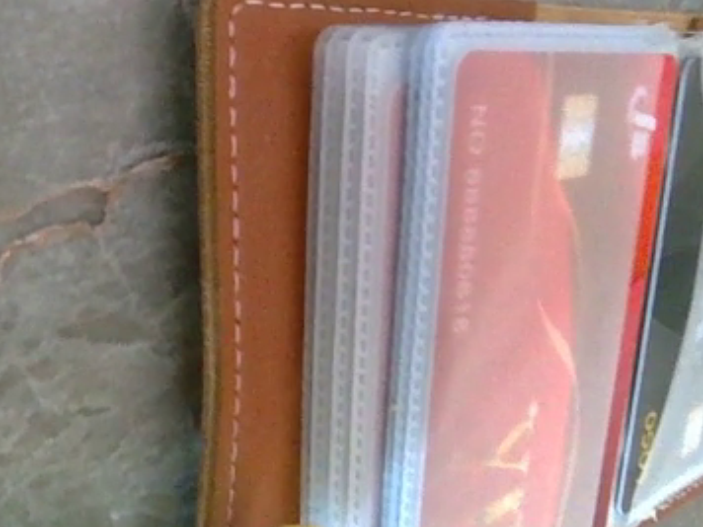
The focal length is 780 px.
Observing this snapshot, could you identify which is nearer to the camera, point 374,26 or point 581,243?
point 374,26

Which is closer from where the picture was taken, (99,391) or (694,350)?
(99,391)

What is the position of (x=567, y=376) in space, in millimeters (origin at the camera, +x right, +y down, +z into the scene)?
(32, 17, 122)

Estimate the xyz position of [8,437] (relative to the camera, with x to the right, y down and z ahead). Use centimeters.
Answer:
(-3.6, 1.8, 7.8)

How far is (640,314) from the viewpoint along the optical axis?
13.7cm

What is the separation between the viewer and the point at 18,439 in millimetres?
79

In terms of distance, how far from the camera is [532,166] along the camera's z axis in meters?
0.102

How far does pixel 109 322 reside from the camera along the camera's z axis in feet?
0.273

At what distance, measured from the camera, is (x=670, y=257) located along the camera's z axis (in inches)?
5.56

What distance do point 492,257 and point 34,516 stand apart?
0.205 ft

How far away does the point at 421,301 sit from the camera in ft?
0.300

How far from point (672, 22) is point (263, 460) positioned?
0.356 feet

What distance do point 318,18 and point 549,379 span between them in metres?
0.062

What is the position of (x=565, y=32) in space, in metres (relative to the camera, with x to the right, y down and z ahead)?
(0.026, -0.029, 0.102)

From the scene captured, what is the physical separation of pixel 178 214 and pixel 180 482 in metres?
0.034

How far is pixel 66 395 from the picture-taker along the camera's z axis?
0.267ft

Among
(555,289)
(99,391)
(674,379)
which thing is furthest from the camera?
(674,379)

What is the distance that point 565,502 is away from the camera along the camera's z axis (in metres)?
0.130

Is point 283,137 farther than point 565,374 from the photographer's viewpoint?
No

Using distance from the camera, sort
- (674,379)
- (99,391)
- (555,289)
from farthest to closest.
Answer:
(674,379) > (555,289) > (99,391)

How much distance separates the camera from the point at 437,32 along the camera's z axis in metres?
0.085
